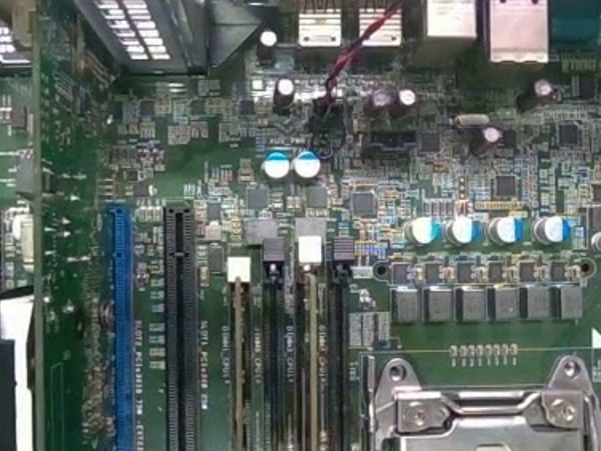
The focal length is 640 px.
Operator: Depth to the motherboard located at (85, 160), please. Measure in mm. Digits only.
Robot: 157
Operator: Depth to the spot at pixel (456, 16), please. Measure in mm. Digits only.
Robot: 179
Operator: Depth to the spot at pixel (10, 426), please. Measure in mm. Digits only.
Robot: 126
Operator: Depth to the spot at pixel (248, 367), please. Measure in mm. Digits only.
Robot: 196
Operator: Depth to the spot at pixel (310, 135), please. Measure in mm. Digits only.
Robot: 203
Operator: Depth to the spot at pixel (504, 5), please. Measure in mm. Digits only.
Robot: 179
